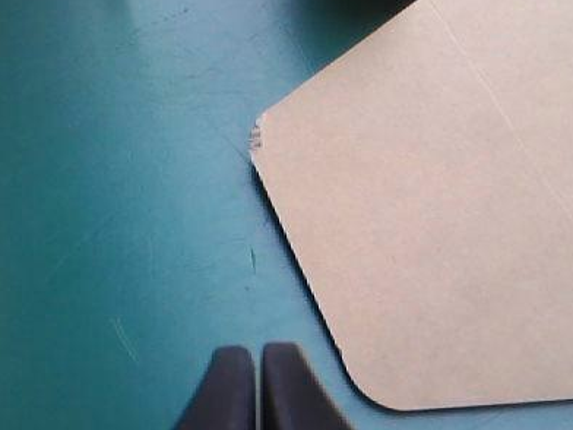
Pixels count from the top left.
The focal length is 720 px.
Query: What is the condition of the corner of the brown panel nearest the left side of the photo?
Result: The corner is worn and slightly frayed.
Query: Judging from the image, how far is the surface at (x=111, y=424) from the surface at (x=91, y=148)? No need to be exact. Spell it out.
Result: eleven centimetres
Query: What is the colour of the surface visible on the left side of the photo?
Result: Dark teal green
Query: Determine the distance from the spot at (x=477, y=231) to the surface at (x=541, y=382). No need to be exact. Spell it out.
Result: six centimetres
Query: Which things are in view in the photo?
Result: A flat brown panel, a scratched surface and dark gripper fingers
